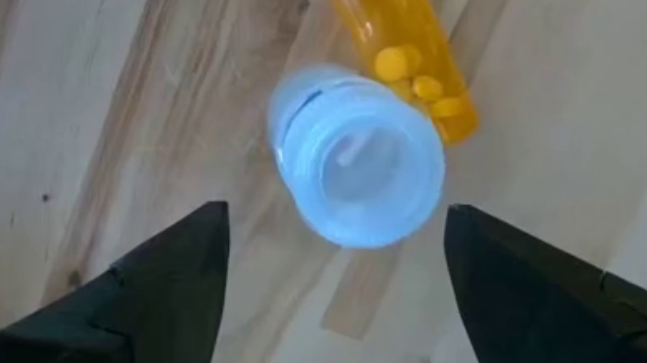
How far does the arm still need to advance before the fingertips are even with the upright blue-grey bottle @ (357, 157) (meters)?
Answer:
0.005 meters
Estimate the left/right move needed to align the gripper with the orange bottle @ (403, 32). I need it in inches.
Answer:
right by 0.7 inches
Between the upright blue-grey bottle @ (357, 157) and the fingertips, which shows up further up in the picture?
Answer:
the upright blue-grey bottle @ (357, 157)
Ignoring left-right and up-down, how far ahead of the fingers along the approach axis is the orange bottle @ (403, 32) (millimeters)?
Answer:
50 millimeters
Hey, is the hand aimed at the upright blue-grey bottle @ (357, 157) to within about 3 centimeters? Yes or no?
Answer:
yes
